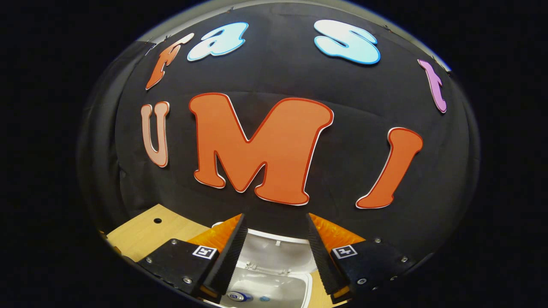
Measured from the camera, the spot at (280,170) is 0.305 metres away.
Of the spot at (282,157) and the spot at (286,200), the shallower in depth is the spot at (282,157).
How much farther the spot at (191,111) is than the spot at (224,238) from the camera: 0.204 metres.
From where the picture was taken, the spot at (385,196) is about 0.287 metres away.
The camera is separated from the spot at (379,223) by 0.326 metres.
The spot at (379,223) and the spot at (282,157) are 0.445 metres apart.
